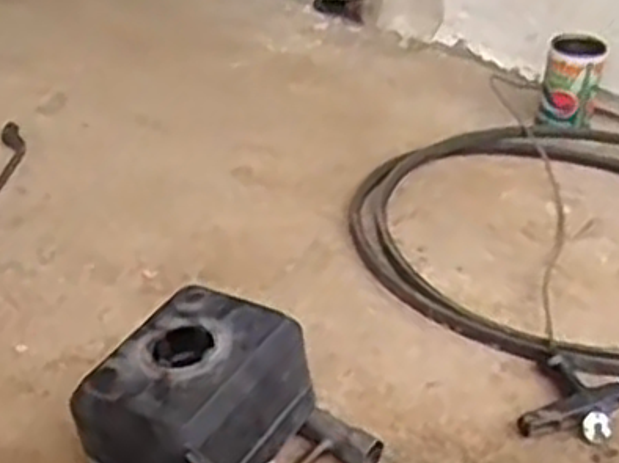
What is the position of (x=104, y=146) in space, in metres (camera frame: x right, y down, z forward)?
(-0.197, -0.082, 0.959)

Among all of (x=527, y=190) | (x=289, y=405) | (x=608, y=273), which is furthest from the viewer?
(x=527, y=190)

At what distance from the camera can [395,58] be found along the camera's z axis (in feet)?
3.78

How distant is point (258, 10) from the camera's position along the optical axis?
4.114ft

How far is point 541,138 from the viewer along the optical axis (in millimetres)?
978

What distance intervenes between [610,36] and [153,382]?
0.71 m

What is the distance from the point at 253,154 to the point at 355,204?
0.14 metres

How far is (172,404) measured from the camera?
1.803 ft

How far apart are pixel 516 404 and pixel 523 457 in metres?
0.05

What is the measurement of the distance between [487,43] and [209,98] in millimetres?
332

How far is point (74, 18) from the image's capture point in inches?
48.26

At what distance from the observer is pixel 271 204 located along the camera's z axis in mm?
878

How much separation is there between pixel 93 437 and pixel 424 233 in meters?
0.37

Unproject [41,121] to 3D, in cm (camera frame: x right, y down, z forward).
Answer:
(-26.7, -11.0, 98.9)

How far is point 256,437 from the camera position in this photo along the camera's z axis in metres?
0.59

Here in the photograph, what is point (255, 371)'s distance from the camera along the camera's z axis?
57.3 centimetres

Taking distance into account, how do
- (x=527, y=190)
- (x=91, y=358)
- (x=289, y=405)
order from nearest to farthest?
(x=289, y=405), (x=91, y=358), (x=527, y=190)

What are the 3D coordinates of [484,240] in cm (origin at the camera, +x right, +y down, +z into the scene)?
(14.5, 0.8, 84.9)

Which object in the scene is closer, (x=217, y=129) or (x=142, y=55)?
(x=217, y=129)

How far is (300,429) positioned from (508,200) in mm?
352

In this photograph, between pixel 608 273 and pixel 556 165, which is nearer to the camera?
pixel 608 273

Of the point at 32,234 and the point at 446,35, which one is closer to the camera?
the point at 32,234

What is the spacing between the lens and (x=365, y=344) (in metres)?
0.72
